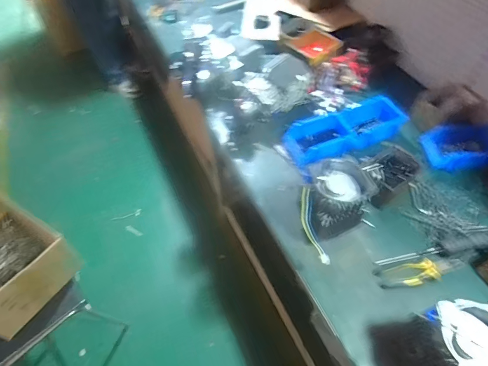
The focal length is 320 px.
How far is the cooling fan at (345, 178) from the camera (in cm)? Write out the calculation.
Edge pixels: (313, 185), (377, 185)
Real span across the view ~ 14.0 cm
Span in pixels = 377 - 313 = 64 px
Depth = focal length * real span / span in pixels = 320 * 14.0 / 64 = 70.0 cm
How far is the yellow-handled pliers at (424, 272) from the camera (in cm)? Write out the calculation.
Edge pixels: (378, 282), (463, 263)
Real span across the view ~ 21.0 cm
Span in pixels = sqrt((463 - 378)**2 + (282 - 263)**2) = 87 px
Depth = focal length * real span / span in pixels = 320 * 21.0 / 87 = 77.2 cm
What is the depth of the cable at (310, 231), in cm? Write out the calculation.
Edge pixels: (303, 186), (324, 263)
Real span across the view ~ 17.9 cm
Span in pixels = sqrt((324 - 303)**2 + (263 - 186)**2) = 80 px
Depth = focal length * real span / span in pixels = 320 * 17.9 / 80 = 71.6 cm
